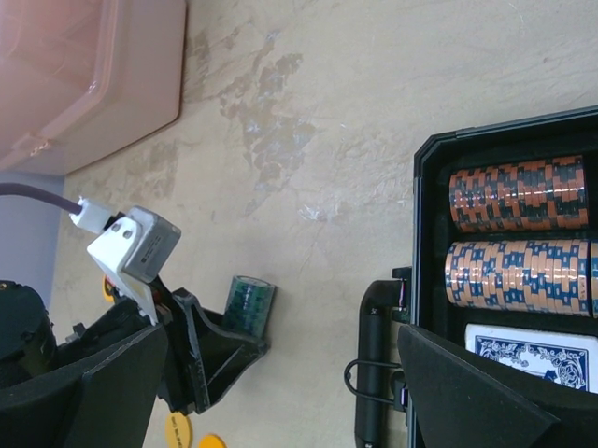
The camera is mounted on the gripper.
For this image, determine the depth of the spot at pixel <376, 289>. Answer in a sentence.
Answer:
The spot at pixel <376, 289> appears at a camera distance of 0.292 m.
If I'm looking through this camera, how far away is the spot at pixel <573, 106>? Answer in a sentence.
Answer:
Measured from the camera, the spot at pixel <573, 106> is 0.252 m away.
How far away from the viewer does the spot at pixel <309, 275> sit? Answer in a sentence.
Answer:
The camera depth at the spot at pixel <309, 275> is 0.363 m.
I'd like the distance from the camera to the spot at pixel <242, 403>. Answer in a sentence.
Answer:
Along the camera's viewing axis, the spot at pixel <242, 403> is 0.392 m out.
